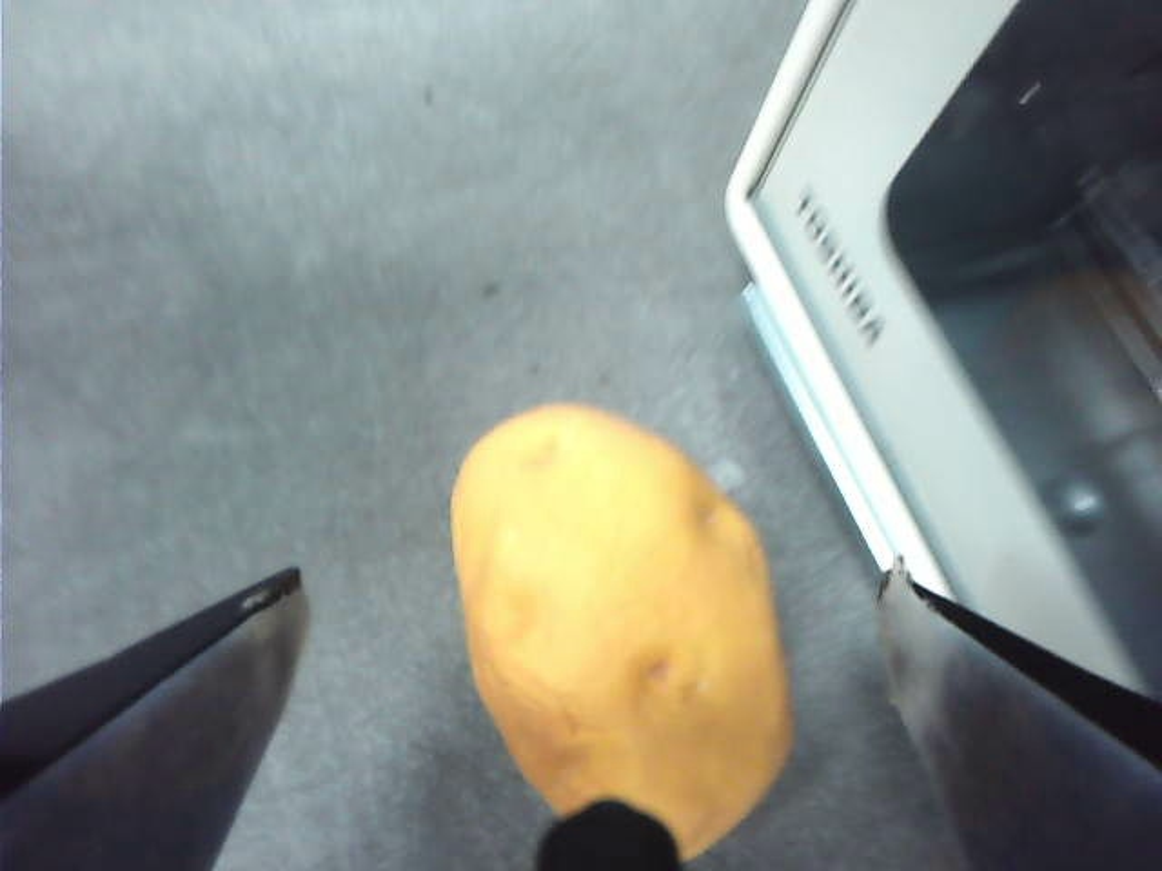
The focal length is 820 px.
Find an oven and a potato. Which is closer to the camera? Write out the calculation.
Oven: at (856, 236), depth: about 17.3 cm
Potato: at (620, 619), depth: about 13.9 cm
Comparison: 13.9 < 17.3
Answer: potato
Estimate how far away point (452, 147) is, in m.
0.243
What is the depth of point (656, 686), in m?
0.136
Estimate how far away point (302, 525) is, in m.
0.191
